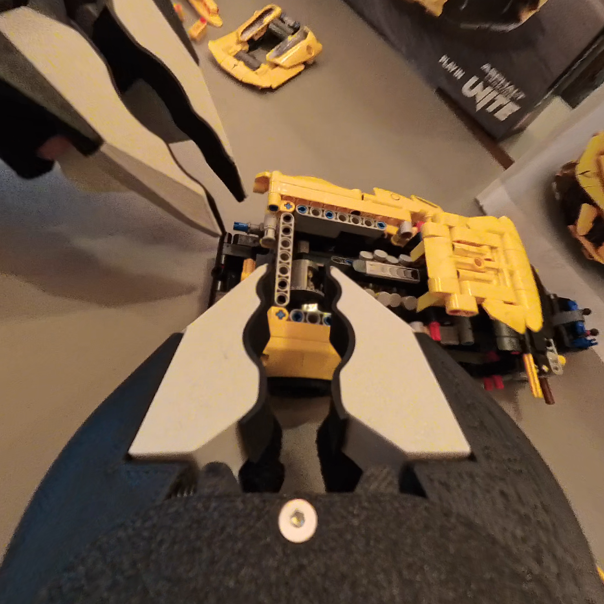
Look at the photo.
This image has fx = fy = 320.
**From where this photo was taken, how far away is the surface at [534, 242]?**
The surface at [534, 242] sits about 0.259 meters away.

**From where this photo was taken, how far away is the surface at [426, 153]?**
The surface at [426, 153] sits about 0.295 meters away.

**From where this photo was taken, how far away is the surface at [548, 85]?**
The surface at [548, 85] sits about 0.272 meters away.

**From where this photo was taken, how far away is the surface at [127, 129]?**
The surface at [127, 129] sits about 0.125 meters away.

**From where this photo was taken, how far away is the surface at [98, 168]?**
The surface at [98, 168] sits about 0.146 meters away.

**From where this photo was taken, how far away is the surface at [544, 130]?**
The surface at [544, 130] sits about 0.354 meters away.

